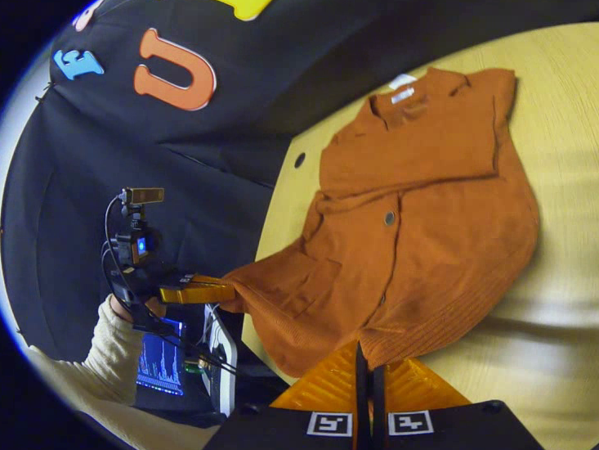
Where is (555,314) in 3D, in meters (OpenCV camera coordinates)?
(0.226, 0.099, 0.140)

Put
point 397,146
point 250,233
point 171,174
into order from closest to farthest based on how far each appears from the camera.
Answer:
point 397,146 → point 171,174 → point 250,233

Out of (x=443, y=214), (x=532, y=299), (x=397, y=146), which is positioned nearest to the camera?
(x=532, y=299)

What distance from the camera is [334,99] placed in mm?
604

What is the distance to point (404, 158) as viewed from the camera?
0.364 meters

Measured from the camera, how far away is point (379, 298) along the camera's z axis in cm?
32.3

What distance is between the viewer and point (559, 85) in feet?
0.537

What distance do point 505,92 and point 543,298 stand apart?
11.88 inches

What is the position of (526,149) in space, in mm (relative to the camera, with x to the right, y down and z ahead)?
(258, -106, 209)

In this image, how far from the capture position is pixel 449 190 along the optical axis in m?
0.284

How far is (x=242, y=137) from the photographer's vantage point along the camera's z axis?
856 mm

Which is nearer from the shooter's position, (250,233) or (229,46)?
(229,46)

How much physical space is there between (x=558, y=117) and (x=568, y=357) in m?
0.312

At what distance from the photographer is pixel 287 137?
2.857ft

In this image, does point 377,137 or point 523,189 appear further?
point 377,137

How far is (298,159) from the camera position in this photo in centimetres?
77.4

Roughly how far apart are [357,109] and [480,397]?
2.218 feet

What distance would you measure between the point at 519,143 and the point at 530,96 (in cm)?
9.7

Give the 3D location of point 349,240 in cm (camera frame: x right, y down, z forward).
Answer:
(8.1, 3.0, 42.4)

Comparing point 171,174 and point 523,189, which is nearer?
point 523,189

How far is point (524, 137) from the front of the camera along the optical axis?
0.213m

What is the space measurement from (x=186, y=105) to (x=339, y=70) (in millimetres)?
446

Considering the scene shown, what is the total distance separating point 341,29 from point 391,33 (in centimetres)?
9.1
